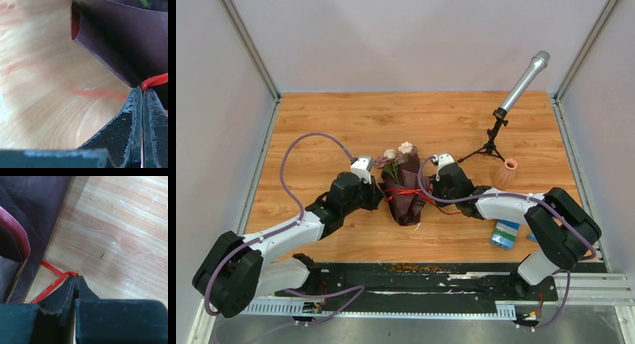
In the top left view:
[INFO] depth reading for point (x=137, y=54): 15.4 cm.
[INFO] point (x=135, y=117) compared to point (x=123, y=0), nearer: Point (x=135, y=117).
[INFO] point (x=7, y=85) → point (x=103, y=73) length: 6.2 cm.
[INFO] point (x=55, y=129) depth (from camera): 20.9 cm.
